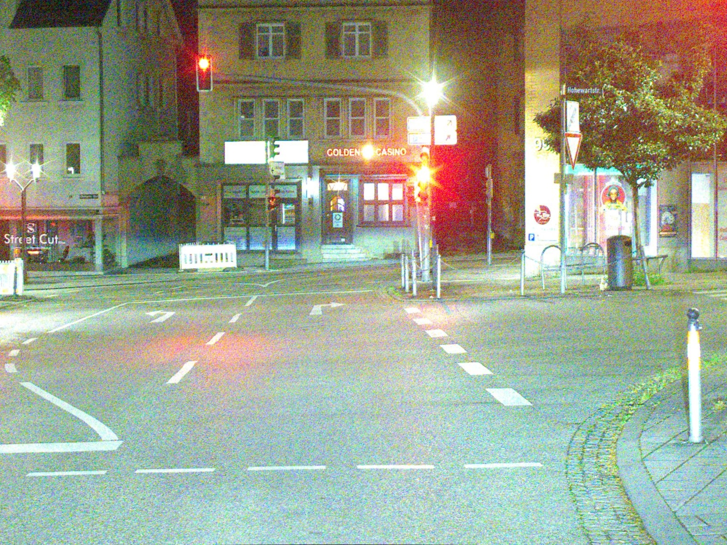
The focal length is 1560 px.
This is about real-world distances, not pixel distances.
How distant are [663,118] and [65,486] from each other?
76.9ft

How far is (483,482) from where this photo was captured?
969 centimetres

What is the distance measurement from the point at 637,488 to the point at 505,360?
359 inches

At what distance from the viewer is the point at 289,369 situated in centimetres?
1803

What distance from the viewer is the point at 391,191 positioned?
64.6 m

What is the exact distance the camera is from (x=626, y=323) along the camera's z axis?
75.7ft

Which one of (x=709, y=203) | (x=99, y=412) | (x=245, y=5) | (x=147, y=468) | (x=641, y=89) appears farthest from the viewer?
(x=245, y=5)

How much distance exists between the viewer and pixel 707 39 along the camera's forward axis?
119ft

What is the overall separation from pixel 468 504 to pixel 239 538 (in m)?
1.56

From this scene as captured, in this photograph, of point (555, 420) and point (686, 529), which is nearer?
point (686, 529)

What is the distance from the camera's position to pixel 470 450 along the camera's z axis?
36.1ft

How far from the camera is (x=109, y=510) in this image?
882 cm

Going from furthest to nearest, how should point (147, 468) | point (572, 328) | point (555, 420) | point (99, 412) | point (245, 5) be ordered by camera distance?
point (245, 5)
point (572, 328)
point (99, 412)
point (555, 420)
point (147, 468)

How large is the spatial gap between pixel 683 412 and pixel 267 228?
51.5 meters

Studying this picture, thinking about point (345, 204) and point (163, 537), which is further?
point (345, 204)

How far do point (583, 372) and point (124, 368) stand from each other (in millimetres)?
5637

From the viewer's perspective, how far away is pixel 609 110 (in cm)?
3141

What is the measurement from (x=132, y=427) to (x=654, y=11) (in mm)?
30455

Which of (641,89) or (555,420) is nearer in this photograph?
(555,420)

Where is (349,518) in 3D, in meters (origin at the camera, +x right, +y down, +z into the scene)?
(-0.08, 1.33, 8.48)

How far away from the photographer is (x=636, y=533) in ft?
26.7

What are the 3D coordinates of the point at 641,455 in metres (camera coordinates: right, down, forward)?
(1.87, 1.22, 10.50)

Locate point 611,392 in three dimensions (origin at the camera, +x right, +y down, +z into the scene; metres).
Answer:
(2.30, 1.11, 14.52)
